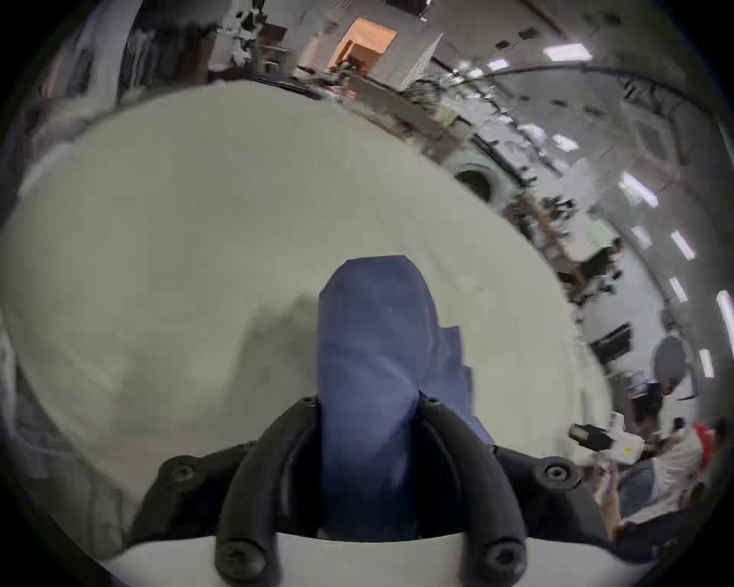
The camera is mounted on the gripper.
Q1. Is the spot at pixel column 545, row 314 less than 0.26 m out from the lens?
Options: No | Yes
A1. No

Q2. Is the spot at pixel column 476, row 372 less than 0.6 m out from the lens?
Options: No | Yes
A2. Yes

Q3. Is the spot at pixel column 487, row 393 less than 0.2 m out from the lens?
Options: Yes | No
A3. No

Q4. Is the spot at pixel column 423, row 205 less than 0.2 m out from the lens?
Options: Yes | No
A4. No

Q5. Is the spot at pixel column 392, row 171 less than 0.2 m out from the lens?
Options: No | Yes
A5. No

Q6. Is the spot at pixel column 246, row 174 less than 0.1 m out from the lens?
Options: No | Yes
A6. No

